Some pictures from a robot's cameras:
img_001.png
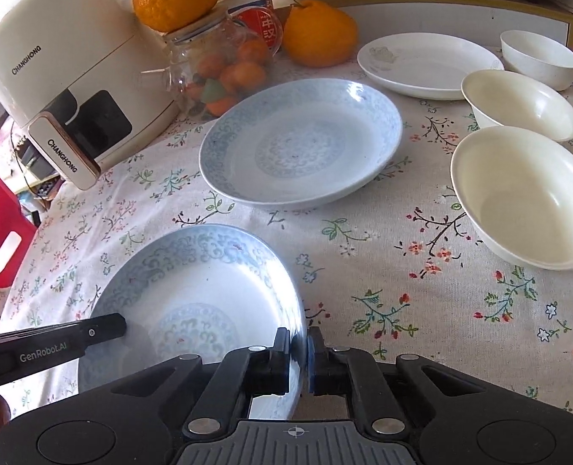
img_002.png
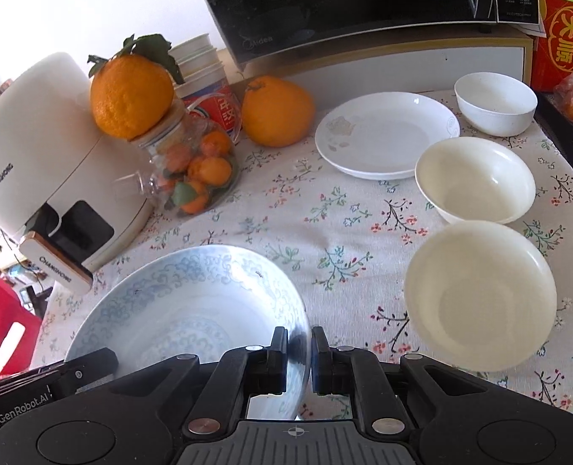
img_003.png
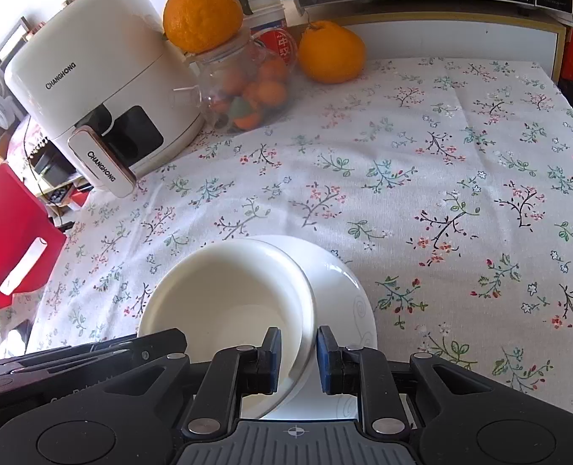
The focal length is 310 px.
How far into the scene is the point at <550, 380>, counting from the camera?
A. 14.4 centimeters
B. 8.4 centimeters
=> A.
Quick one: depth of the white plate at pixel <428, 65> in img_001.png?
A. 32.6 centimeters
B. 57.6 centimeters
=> A.
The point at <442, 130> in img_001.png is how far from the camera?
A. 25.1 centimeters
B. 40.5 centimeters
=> A.
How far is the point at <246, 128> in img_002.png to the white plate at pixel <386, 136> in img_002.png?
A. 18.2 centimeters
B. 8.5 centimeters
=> A.
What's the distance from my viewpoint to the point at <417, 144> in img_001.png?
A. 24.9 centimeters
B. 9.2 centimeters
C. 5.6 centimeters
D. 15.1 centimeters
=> A.
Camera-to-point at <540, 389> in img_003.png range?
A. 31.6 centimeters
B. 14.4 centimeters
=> B.
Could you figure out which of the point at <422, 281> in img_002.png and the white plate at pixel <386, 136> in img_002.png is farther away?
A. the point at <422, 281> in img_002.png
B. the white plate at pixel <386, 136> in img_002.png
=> B.
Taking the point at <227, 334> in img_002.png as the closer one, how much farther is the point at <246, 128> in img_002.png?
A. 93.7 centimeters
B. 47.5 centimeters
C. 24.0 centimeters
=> C.
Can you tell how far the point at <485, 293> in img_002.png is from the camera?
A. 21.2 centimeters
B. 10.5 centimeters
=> A.
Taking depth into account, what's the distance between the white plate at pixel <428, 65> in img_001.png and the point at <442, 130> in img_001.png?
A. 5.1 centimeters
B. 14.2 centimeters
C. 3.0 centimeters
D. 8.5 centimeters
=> B.
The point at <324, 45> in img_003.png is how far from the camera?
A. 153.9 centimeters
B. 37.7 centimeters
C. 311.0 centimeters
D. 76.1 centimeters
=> B.
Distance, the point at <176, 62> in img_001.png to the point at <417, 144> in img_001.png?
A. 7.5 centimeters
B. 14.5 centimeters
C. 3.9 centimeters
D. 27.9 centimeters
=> D.
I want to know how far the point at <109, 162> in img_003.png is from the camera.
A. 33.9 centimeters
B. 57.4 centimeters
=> A.
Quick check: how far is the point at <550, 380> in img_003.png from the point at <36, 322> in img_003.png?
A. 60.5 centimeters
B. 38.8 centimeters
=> A.
